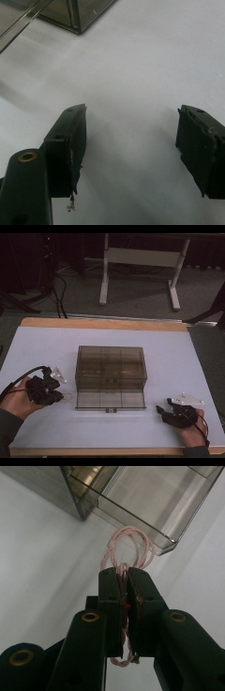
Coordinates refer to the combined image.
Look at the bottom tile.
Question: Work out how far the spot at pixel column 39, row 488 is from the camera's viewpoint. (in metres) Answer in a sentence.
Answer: Along the camera's viewing axis, the spot at pixel column 39, row 488 is 0.183 metres out.

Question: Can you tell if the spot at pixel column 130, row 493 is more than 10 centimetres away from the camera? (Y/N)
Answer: Y

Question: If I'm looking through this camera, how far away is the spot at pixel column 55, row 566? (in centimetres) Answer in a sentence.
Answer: The z-distance from the camera to the spot at pixel column 55, row 566 is 20.1 centimetres.

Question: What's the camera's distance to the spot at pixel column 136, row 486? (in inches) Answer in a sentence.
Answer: Measured from the camera, the spot at pixel column 136, row 486 is 8.1 inches away.

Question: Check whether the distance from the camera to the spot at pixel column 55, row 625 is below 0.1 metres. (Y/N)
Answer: N

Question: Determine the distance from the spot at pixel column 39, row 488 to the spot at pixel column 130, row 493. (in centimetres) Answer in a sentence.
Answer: The distance of the spot at pixel column 39, row 488 from the spot at pixel column 130, row 493 is about 8.8 centimetres.

